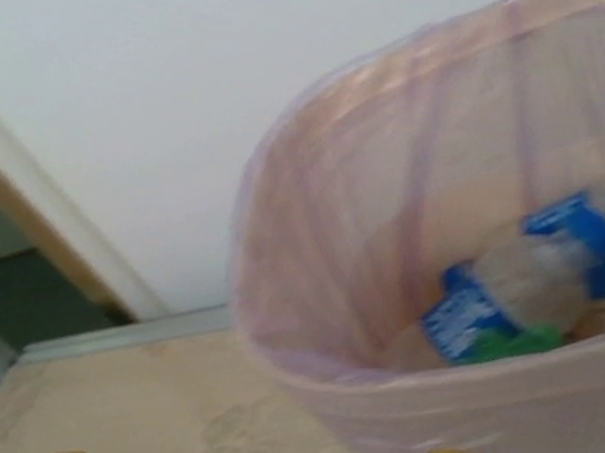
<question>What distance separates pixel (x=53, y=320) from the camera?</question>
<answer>I'd say 265.9 cm.</answer>
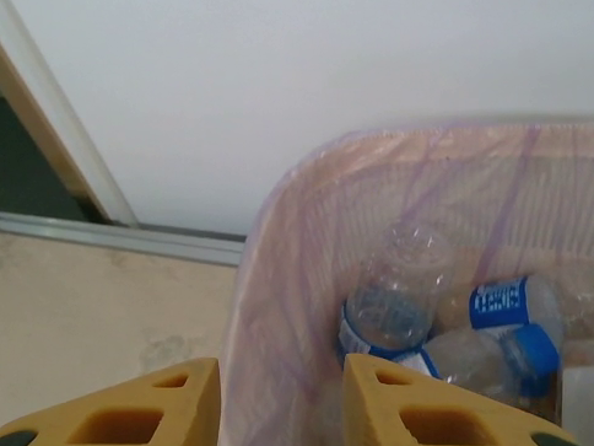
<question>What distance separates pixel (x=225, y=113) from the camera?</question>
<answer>I'd say 61.0 cm.</answer>
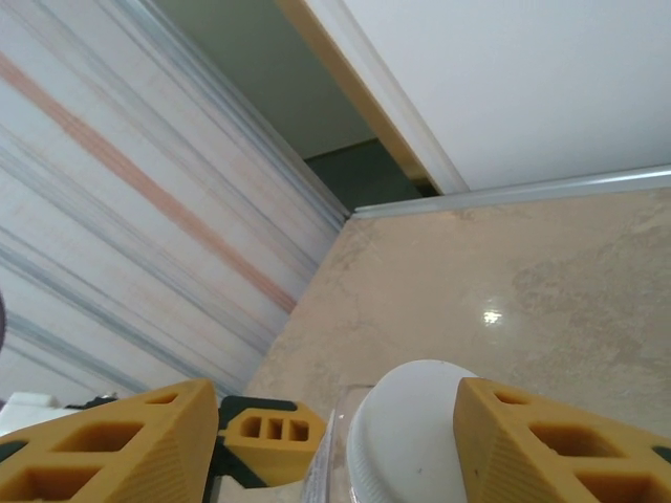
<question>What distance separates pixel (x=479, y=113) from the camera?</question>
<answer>I'd say 67.9 cm.</answer>
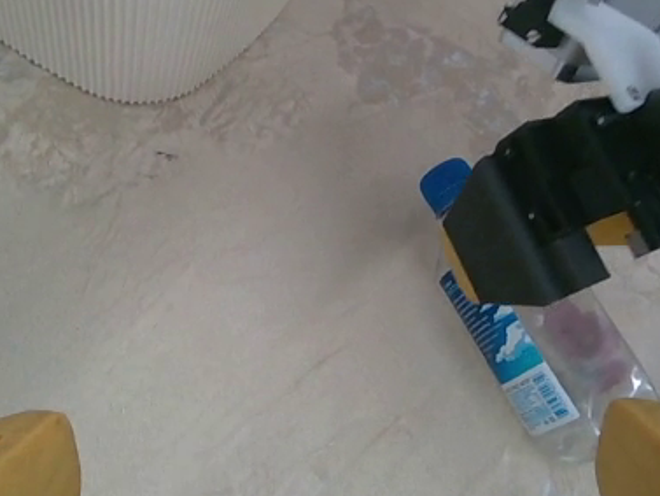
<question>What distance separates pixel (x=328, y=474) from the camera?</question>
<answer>I'd say 32.2 cm.</answer>
